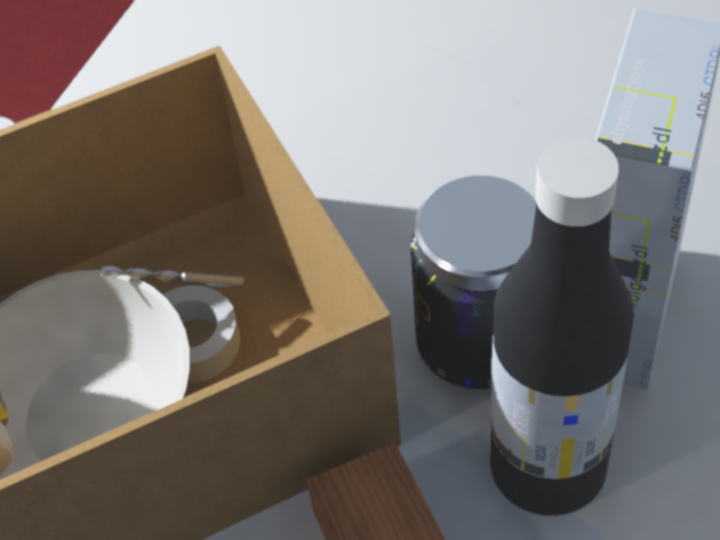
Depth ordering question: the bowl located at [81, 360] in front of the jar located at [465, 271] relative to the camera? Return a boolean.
false
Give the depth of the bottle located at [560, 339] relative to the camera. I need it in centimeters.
54.5 centimetres
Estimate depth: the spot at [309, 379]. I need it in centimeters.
60.6 centimetres
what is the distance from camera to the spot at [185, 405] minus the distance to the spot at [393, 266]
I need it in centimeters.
-18.8 centimetres
